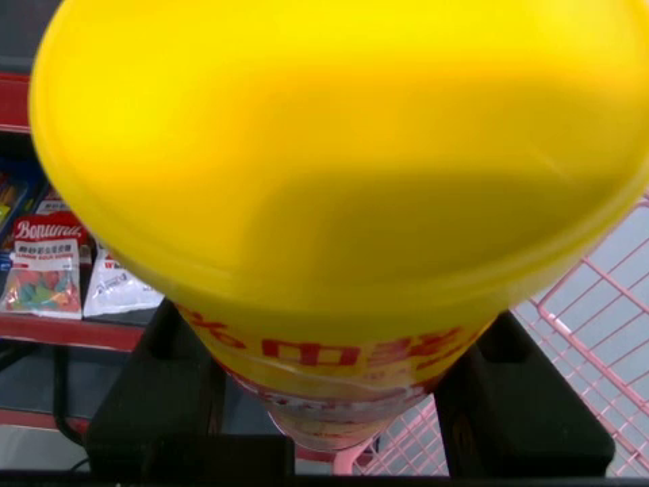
As far as I can tell, the spot at (42, 399) is 37 inches from the camera.
Comparing the spot at (30, 27) with the spot at (62, 317), the nearer to the camera is the spot at (30, 27).
The camera sees the spot at (3, 141) at a depth of 29 inches.
Between the spot at (14, 95) and the spot at (30, 27), the distance is 3 inches.
When the spot at (14, 95) and the spot at (27, 279) are compared by camera distance, the farther is the spot at (27, 279).
The spot at (30, 223) has a depth from the camera of 26 inches.
